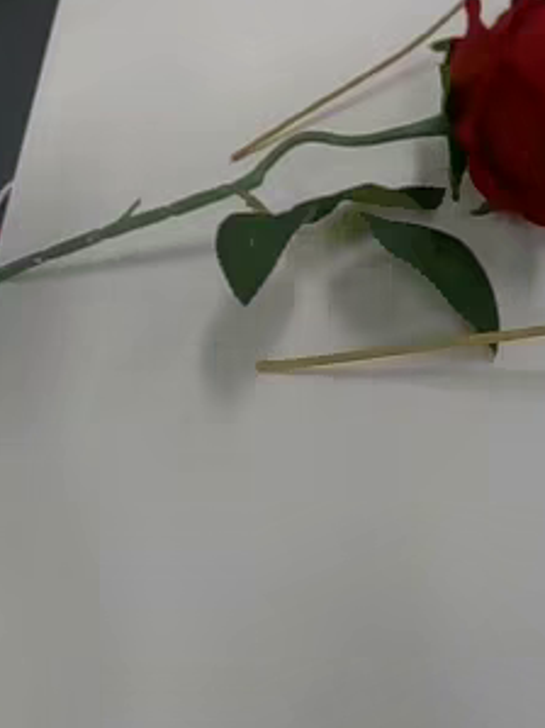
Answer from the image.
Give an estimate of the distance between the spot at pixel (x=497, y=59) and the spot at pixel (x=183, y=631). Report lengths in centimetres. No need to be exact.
21 centimeters
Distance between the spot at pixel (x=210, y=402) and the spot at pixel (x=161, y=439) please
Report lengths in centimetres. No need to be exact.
2 centimeters
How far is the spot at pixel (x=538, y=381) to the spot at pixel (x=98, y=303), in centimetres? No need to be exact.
19 centimeters
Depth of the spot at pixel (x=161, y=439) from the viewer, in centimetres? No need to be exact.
35 centimeters
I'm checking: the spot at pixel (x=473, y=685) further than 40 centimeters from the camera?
no
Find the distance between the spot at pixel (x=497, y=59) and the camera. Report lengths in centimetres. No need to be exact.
31 centimeters
